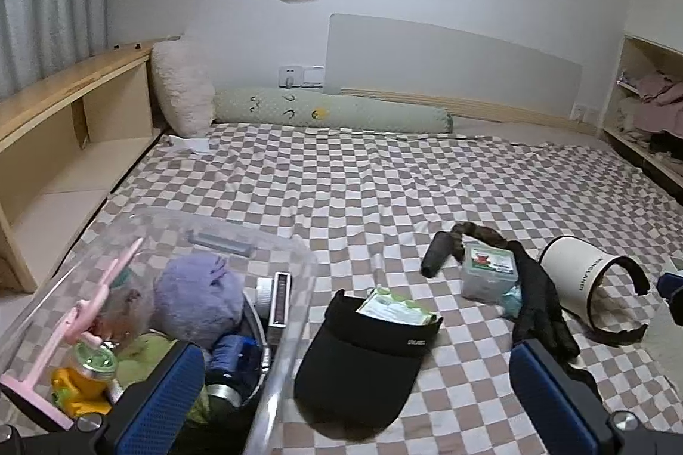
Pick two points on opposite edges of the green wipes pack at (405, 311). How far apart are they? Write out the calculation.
Physical size: about 10.6 cm
Edges: (366, 298), (431, 320)
Size in pixels = sqrt((431 - 366)^2 + (320 - 298)^2) = 69 px
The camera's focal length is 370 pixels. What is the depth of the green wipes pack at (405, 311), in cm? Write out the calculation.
Depth = focal length * physical size / size in pixels = 370 * 10.6 / 69 = 56.8 cm
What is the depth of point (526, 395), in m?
0.10
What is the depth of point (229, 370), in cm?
32.7
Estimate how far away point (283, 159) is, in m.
1.04
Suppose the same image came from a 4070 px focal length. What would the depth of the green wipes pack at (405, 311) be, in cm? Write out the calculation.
Depth = focal length * physical size / size in pixels = 4070 * 10.6 / 69 = 625.2 cm
